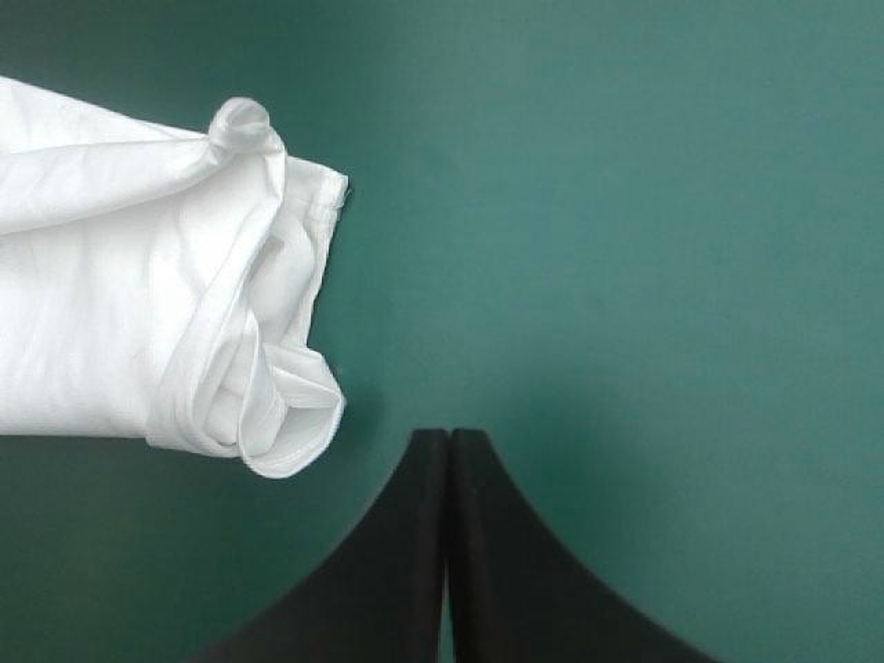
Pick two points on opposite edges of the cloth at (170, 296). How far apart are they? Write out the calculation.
True size ≈ 14.9 cm
Endpoints: (169, 448), (173, 129)
Apparent size = √((173 - 169)² + (448 - 129)²) = 319 px
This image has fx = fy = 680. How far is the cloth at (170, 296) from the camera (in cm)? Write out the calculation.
Distance from the camera = focal length × true size / apparent size = 680 × 14.9 / 319 = 31.8 cm
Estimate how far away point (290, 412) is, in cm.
28.3
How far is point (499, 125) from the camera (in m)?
0.304
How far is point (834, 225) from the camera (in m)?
0.273
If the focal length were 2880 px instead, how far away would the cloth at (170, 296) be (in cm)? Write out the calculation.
Distance from the camera = focal length × true size / apparent size = 2880 × 14.9 / 319 = 134.5 cm
